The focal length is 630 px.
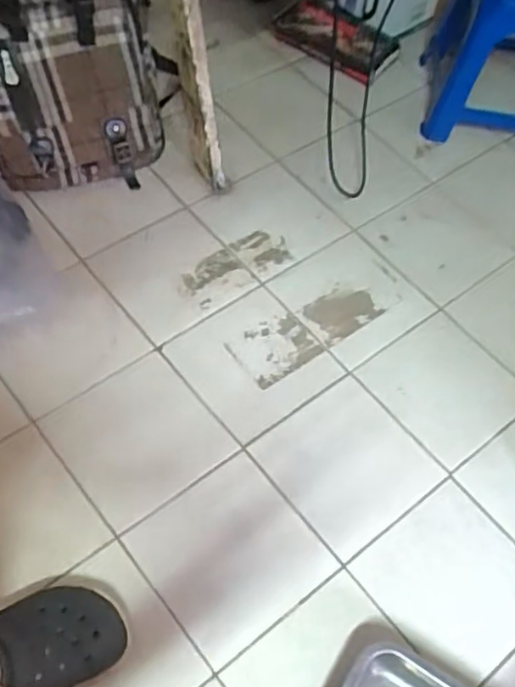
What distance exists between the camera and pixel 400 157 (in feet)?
3.675

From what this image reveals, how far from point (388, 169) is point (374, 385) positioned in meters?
0.422

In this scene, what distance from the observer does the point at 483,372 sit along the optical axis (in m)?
0.901

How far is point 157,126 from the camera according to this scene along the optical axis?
41.58 inches

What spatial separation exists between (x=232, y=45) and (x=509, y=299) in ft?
2.344

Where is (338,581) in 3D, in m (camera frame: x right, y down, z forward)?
(0.098, 0.287, 0.737)

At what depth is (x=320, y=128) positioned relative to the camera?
1.095 m

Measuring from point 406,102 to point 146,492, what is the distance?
0.826 m

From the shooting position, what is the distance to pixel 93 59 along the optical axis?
95.2 centimetres

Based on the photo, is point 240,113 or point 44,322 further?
point 240,113

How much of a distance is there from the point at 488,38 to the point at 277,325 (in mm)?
544

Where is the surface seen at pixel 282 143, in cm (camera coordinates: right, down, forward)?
(4.3, -33.5, 110.3)

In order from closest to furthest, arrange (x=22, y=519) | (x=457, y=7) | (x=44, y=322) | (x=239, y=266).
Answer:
(x=22, y=519), (x=44, y=322), (x=239, y=266), (x=457, y=7)

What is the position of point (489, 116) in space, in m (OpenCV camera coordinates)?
(0.395, -0.381, 1.112)

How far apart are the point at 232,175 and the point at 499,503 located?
0.659 meters

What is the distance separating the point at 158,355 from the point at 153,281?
127mm

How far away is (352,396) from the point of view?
2.862 ft

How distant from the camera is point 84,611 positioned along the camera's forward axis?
66.8 centimetres

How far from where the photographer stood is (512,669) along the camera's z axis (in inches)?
27.04

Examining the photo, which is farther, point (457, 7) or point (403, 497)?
point (457, 7)

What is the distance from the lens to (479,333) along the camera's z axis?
941 millimetres

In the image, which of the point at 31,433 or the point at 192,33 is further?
the point at 192,33

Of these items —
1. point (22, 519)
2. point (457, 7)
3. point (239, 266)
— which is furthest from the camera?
point (457, 7)
